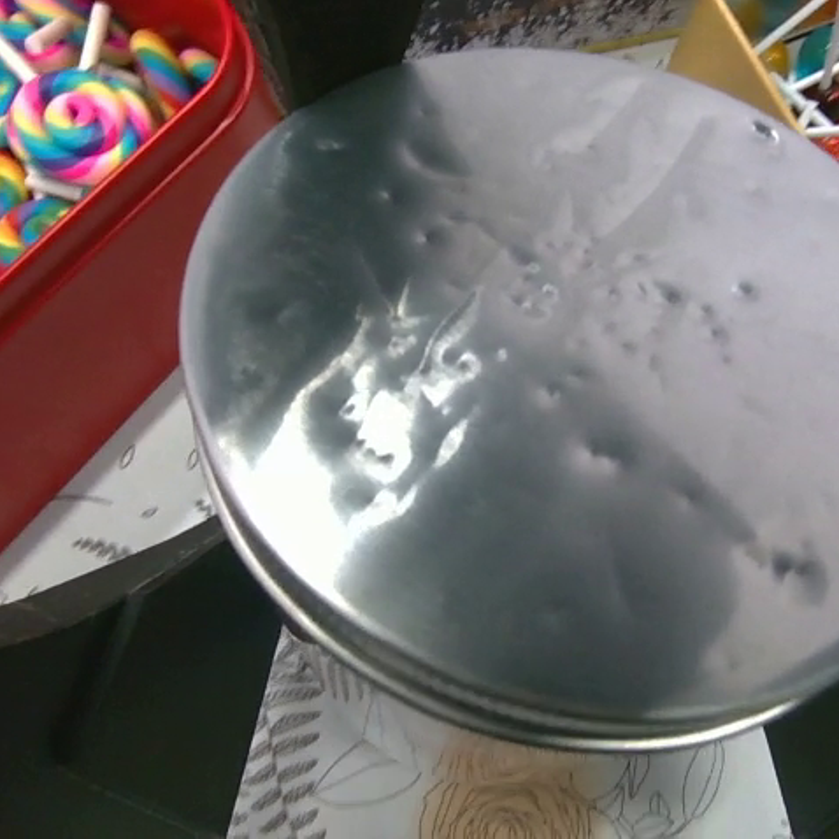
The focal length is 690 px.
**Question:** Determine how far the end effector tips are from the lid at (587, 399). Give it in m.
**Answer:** 0.084 m.

